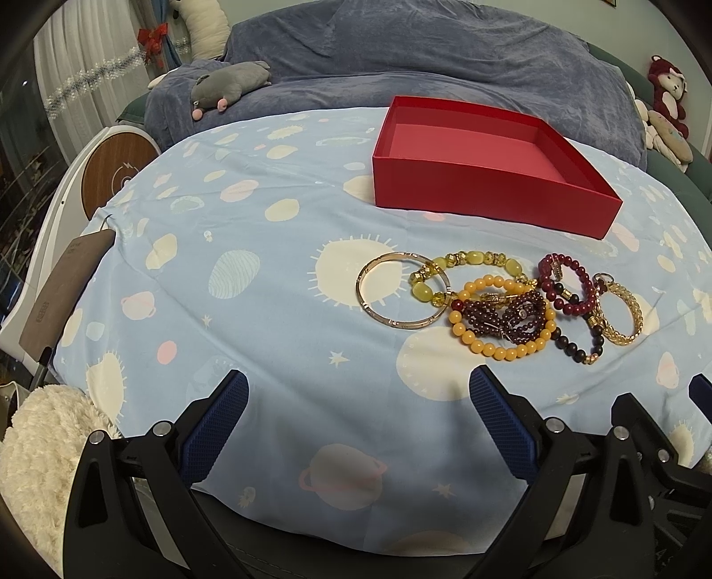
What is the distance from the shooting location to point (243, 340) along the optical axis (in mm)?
160

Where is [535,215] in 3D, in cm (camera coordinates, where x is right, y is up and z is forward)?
(15.7, 6.4, 19.7)

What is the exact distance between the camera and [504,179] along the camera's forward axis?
179 millimetres

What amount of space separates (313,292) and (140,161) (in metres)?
1.206

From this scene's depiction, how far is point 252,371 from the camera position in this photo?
146mm

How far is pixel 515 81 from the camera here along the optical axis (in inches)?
31.49

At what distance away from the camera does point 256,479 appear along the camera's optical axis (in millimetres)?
106

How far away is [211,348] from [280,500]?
4.08 inches

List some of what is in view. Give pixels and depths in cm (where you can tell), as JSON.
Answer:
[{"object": "orange bead bracelet", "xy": [494, 350]}, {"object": "thin gold bangle", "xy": [369, 307]}, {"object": "cloth-covered table", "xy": [223, 223], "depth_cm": 23.8}, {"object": "yellow-green bead bracelet", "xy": [472, 261]}, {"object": "grey plush toy", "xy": [232, 83], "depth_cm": 80.3}, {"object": "red bead bracelet", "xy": [573, 307]}]

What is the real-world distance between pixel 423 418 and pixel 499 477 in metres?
0.053

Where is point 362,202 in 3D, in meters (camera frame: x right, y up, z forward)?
(0.005, 0.077, 0.234)

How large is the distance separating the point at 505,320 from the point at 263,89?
1276mm

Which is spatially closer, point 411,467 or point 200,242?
point 411,467

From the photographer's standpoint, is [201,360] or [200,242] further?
[200,242]

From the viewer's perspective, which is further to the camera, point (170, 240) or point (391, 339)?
point (170, 240)

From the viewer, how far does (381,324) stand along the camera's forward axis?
6.32 inches

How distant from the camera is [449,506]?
9.2cm

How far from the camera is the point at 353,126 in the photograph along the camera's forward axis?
37.5 centimetres
